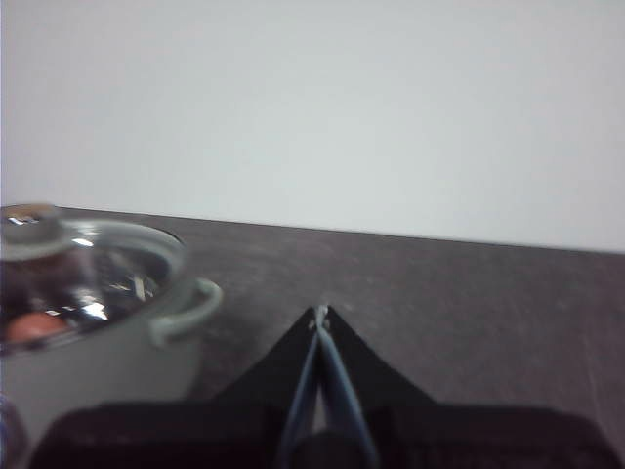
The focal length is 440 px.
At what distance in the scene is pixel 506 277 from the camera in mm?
644

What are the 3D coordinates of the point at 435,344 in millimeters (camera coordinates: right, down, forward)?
(130, 126, 500)

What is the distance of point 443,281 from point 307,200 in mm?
313

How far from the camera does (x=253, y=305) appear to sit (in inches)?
22.97

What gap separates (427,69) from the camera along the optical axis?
0.70 metres

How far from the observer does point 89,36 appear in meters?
0.80

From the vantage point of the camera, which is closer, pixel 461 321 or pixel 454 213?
pixel 461 321

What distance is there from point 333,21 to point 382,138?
0.20 m

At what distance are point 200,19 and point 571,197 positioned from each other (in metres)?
0.69

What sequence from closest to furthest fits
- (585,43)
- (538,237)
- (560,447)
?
(560,447)
(585,43)
(538,237)

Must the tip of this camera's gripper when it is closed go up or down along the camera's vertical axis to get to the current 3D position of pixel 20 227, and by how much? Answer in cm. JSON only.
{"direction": "up", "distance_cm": 3.0}

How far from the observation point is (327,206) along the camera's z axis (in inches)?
32.71

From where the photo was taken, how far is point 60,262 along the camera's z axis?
0.39 metres

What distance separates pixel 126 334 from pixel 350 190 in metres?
0.55

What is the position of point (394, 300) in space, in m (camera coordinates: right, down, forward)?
(0.099, 0.091, 0.591)

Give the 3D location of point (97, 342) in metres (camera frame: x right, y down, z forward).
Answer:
(-0.153, 0.075, 0.303)

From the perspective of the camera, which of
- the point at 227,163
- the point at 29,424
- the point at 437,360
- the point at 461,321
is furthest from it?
the point at 227,163

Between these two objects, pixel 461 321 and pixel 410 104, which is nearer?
pixel 461 321

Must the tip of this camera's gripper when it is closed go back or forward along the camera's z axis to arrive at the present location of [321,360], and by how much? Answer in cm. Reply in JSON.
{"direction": "back", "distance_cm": 1.9}

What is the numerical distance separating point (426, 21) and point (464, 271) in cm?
38.7

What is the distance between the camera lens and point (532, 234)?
768 mm

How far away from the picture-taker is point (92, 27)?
789mm

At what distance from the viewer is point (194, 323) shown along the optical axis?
34.5cm

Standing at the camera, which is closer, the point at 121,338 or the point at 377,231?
the point at 121,338

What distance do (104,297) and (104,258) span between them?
4.1 centimetres

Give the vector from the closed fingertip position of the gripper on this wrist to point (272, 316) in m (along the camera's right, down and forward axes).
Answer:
(-0.060, 0.079, 0.424)

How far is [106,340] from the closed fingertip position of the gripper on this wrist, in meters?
0.23
